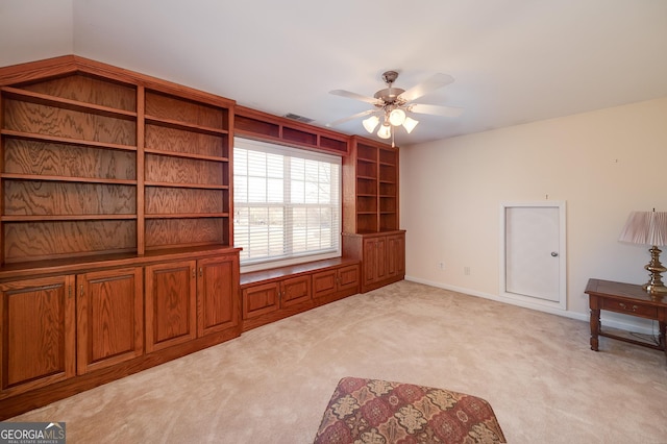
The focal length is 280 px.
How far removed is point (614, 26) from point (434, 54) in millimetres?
1127

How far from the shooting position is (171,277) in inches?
101

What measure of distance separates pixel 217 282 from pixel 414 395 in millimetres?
2097

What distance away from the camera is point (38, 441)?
1.72 meters

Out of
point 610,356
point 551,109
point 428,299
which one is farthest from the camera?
point 428,299

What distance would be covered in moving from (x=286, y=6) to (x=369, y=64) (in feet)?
2.79

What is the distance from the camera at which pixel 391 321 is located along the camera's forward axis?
345 centimetres

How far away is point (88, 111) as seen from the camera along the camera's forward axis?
8.05ft

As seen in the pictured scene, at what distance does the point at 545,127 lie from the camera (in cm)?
375

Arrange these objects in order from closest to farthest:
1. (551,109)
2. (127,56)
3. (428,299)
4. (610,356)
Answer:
(127,56) → (610,356) → (551,109) → (428,299)

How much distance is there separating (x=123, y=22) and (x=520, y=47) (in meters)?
2.78

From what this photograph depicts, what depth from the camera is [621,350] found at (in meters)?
2.73

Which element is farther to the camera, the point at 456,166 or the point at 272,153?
the point at 456,166

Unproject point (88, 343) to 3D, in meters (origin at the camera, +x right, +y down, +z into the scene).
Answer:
(-1.91, 0.94, 2.15)

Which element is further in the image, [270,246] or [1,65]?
[270,246]

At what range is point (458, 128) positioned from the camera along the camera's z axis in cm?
418

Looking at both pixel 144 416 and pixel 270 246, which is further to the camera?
pixel 270 246

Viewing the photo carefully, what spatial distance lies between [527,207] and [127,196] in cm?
499

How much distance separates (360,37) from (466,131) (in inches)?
121

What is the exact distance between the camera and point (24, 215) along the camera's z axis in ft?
7.23

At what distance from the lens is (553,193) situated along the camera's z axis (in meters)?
3.73

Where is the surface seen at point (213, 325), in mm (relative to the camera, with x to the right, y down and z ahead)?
(-1237, 1065, 2842)

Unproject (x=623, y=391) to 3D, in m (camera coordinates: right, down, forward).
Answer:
(2.23, 1.30, 2.13)
